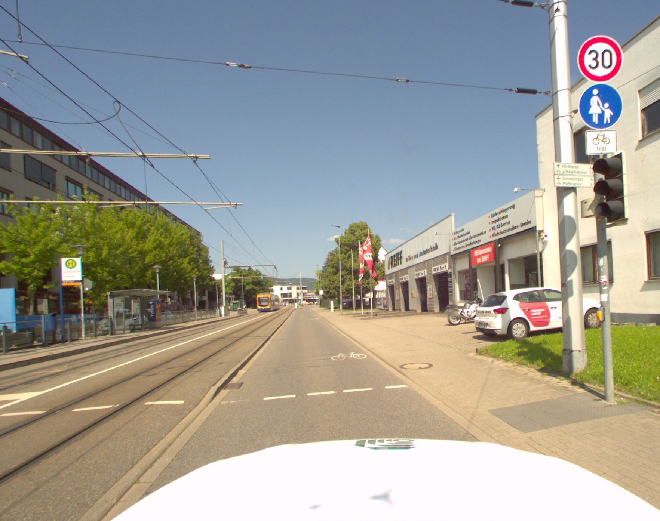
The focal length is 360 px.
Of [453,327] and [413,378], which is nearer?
[413,378]

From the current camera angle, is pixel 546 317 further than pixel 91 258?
No

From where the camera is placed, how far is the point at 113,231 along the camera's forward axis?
30747 mm

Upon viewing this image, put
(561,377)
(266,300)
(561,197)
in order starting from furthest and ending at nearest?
1. (266,300)
2. (561,197)
3. (561,377)

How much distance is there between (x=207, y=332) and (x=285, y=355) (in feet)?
37.4

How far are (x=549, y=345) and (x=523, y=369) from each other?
1.53 meters

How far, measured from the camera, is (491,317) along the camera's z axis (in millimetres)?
9919

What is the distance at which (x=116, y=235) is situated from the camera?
117 feet

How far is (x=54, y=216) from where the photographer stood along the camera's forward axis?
24.5 m

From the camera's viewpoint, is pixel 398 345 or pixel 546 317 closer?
pixel 546 317

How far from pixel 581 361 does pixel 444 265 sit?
65.7ft

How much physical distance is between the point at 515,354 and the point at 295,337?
37.4 feet

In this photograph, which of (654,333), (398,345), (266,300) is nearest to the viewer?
(654,333)

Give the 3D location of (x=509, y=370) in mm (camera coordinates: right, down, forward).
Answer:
(3417, 2052, 6284)

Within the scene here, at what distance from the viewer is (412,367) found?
749cm

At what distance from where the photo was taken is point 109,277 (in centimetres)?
2904

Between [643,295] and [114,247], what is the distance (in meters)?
34.6

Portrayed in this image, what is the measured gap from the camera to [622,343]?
644 centimetres

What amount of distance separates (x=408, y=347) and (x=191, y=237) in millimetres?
44254

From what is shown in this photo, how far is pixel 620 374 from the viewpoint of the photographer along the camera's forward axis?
15.5 ft

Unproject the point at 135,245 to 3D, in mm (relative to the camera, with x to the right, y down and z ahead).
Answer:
(-16899, -1091, 35496)

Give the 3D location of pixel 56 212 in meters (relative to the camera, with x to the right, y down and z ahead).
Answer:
(-18.12, -2.96, 27.90)

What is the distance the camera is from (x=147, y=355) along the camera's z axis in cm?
1190
